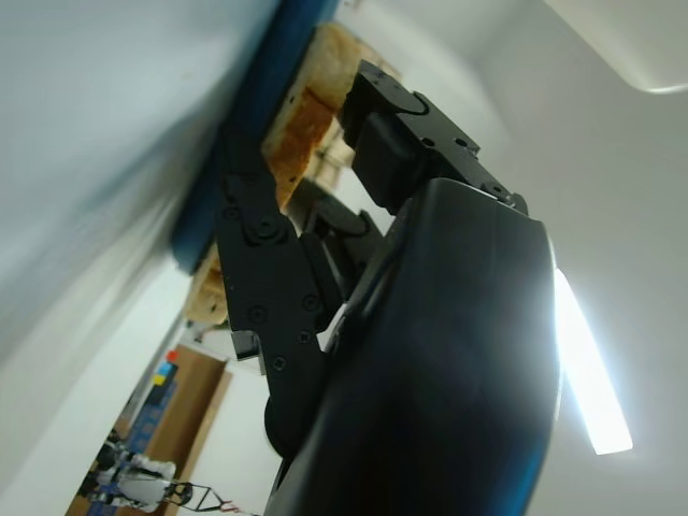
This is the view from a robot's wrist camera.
Can you tell how far pixel (291,447) is from the camera (mm)?
Approx. 63 millimeters.
